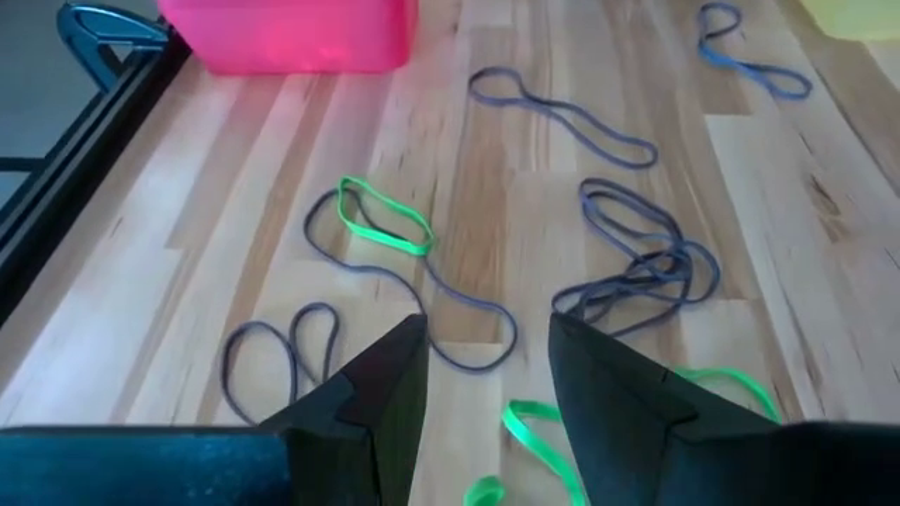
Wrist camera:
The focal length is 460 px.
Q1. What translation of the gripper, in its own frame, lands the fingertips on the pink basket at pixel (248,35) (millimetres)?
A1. Left: 166 millimetres, up: 96 millimetres and forward: 281 millimetres.

